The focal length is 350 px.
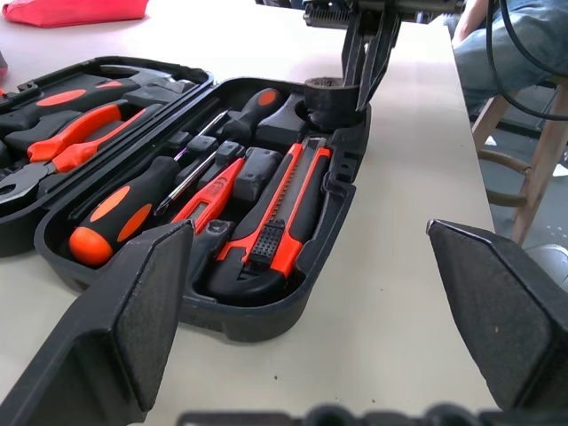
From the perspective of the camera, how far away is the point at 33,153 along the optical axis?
0.725 feet

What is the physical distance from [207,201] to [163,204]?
0.025 m

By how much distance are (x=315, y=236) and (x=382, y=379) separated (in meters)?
0.071

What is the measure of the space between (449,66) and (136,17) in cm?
47.0

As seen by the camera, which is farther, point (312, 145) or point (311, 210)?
point (312, 145)

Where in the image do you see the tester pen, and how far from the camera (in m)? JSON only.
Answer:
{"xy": [208, 191], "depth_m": 0.207}

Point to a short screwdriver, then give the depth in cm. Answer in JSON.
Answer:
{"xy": [257, 102], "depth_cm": 29.2}

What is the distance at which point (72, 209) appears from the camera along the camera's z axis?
186 millimetres

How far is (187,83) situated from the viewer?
0.314 m

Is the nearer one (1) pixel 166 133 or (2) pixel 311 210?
(2) pixel 311 210

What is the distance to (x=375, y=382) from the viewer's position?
135mm

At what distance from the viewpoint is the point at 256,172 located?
222mm

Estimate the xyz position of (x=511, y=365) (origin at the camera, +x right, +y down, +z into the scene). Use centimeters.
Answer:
(4.4, 2.9, 6.7)

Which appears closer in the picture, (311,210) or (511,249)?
(511,249)

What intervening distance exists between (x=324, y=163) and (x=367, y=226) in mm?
55

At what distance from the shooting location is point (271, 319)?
138mm

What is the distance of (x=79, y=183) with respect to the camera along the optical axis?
199 mm

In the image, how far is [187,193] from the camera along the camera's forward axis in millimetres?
217

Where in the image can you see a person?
[479, 74]

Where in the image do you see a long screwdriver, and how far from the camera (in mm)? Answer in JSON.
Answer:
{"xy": [120, 208], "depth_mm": 186}

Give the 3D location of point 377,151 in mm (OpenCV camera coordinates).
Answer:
(70, -47, 263)
